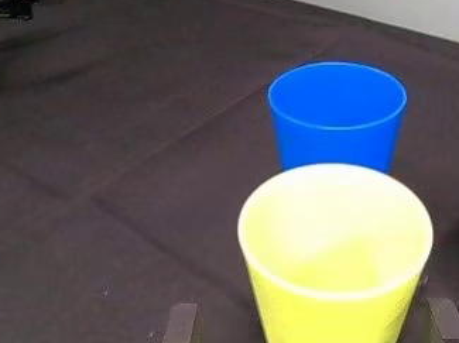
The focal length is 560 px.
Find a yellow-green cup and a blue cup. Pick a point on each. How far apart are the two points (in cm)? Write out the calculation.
Yellow-green cup: pixel (335, 235), depth ~ 21.8 cm
Blue cup: pixel (338, 110), depth ~ 29.9 cm
Offset across the image ~ 5.5 cm
Depth offset = 29.9 - 21.8 = 8.1 cm
Distance = sqrt(offset across the image**2 + depth offset**2) = sqrt(5.5**2 + 8.1**2) = 9.8 cm
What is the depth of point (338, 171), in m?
0.207
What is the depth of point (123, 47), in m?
0.506
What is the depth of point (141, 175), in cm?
34.5
